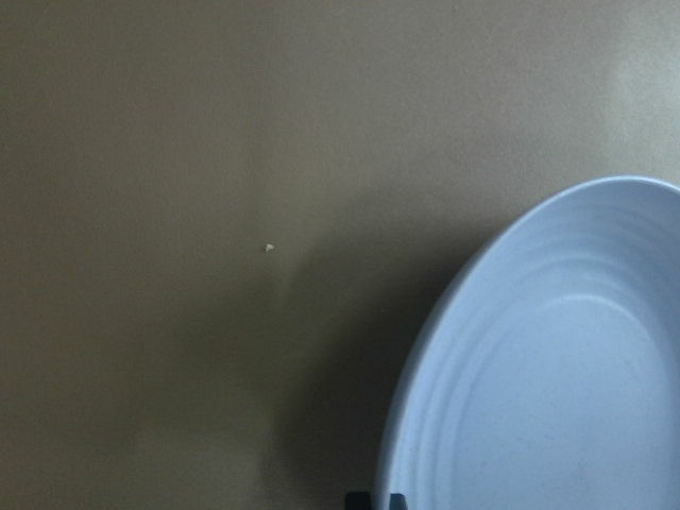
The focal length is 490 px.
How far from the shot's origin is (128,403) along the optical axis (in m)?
0.154

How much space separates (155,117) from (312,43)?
5.9 centimetres

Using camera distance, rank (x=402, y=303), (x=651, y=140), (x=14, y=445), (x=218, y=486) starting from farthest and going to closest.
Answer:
1. (x=651, y=140)
2. (x=402, y=303)
3. (x=218, y=486)
4. (x=14, y=445)

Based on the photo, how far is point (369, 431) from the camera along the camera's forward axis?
0.186 meters

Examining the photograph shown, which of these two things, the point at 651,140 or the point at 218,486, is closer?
the point at 218,486

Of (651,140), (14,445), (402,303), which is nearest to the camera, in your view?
(14,445)

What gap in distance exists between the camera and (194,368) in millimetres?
161

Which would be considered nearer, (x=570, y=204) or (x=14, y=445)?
(x=14, y=445)

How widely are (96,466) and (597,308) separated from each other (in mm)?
195

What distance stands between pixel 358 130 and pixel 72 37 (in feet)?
0.304

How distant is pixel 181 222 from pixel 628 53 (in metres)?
0.208

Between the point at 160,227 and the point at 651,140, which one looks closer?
the point at 160,227

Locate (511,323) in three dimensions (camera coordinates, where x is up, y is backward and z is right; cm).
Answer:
(-2.5, -18.7, 6.5)

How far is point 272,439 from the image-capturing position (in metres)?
0.172

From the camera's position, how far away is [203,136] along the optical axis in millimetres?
158

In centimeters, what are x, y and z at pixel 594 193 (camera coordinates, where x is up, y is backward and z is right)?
(2.3, -17.9, 9.2)

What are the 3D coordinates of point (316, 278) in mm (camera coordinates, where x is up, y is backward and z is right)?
(-7, -175, -9)

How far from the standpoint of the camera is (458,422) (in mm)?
178

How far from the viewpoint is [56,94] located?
14.3cm

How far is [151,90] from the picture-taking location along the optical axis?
0.497 feet

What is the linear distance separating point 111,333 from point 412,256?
107mm

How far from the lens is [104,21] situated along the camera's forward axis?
0.146 metres

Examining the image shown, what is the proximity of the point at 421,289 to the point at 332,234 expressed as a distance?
0.139 feet
